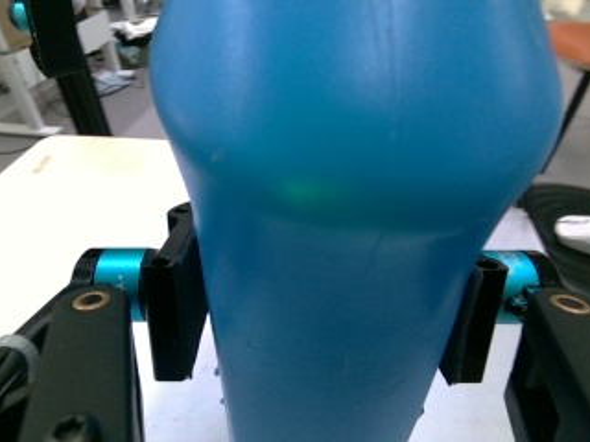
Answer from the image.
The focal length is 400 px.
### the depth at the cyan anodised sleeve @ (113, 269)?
0.081 m

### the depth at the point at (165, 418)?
0.239 m

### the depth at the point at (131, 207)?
0.394 m

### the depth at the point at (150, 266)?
0.078 m

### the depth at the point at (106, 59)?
2.702 m

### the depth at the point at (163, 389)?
0.253 m

